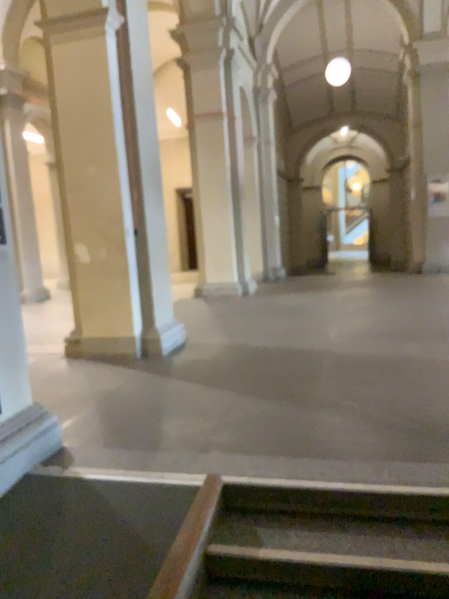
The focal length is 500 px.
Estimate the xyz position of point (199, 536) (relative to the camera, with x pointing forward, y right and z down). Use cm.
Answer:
(202, -10, 97)

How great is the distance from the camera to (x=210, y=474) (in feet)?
7.77

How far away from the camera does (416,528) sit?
2150 millimetres

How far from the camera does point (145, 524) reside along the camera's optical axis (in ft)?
6.90

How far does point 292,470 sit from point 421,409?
3.55 feet

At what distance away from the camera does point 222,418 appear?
3.17 metres

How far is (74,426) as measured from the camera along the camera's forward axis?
3188 mm

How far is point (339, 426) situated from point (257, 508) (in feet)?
2.66

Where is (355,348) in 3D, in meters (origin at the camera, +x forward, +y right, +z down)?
(4.61, 1.21, 0.51)

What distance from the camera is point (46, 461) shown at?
2699mm

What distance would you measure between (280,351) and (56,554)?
305 centimetres

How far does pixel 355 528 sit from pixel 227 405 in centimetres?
140

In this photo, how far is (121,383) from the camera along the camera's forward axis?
4.07m

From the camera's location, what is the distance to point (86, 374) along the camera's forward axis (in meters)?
4.38

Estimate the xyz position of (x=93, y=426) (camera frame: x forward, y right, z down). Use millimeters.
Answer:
(3174, -818, 836)

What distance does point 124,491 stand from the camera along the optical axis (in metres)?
2.36

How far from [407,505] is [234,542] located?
797mm
